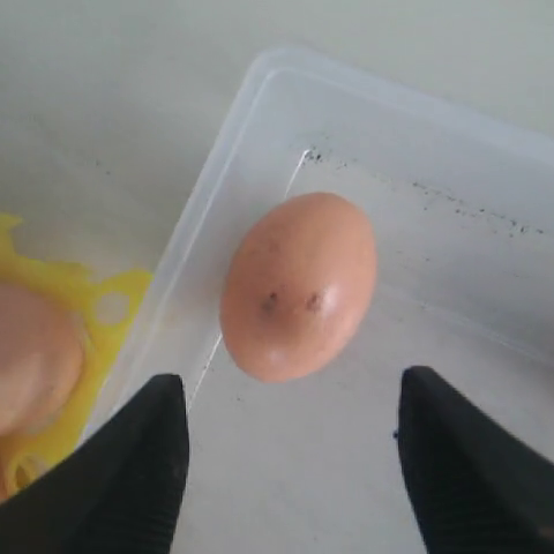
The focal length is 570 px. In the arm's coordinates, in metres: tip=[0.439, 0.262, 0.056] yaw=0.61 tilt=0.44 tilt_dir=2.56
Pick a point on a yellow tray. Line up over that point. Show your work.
Yellow tray: at (45, 275)
Spot straight below the gripper: (308, 385)
Error right in the picture ≈ -0.085 m
Error up in the picture ≈ 0.029 m
Picture right, in the arm's axes = (cos(yaw), sin(yaw)) = (cos(0.61), sin(0.61)) = (0.820, 0.573)
Picture up, in the arm's axes = (-sin(yaw), cos(yaw)) = (-0.573, 0.820)
Move = error right · picture right + error up · picture up = -0.085 · (0.820, 0.573) + 0.029 · (-0.573, 0.820) = (-0.086, -0.025) m
Goal = tip + move = (0.439, 0.262) + (-0.086, -0.025) = (0.353, 0.237) m
Length of the move = √((-0.086)² + (-0.025)²) = 0.090 m
Lined up already (within 0.02 m)? 0.090 ≥ 0.02, so no
